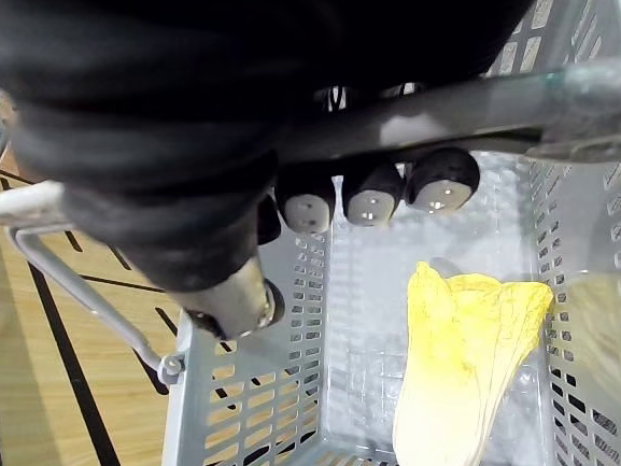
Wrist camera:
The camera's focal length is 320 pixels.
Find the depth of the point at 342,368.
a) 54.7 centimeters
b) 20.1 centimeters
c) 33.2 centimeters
c
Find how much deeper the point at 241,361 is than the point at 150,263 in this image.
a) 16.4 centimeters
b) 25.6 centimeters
a
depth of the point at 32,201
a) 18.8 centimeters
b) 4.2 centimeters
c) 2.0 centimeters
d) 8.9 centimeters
d
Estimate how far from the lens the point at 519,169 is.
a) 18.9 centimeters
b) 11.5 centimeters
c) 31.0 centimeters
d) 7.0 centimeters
c
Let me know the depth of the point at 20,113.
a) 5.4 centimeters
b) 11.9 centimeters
a
